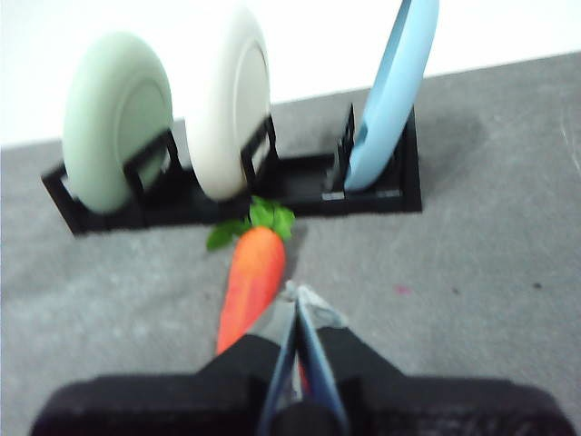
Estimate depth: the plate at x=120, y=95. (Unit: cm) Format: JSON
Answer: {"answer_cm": 40.1}
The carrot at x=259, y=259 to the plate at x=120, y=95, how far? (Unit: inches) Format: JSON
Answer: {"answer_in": 8.8}
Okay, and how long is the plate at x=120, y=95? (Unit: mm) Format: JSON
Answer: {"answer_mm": 171}
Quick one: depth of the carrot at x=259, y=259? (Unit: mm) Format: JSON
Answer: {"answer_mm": 316}
